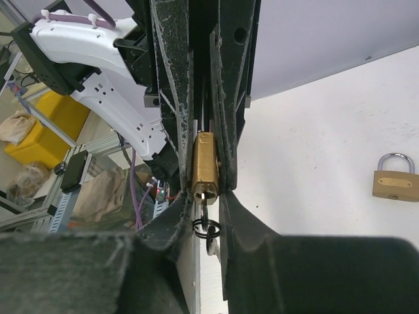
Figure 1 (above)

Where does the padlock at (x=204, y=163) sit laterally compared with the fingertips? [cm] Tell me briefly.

Best guess: 0.1 centimetres left.

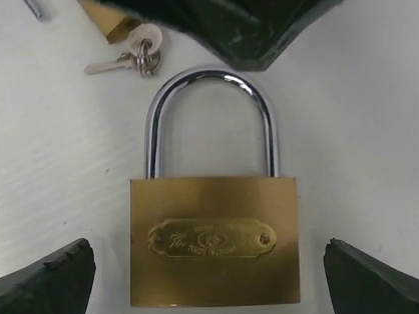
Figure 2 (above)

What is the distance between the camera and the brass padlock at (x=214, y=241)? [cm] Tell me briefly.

I'd say 14.8 centimetres.

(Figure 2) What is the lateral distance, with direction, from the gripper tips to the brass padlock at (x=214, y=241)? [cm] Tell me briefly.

0.2 centimetres right or so.

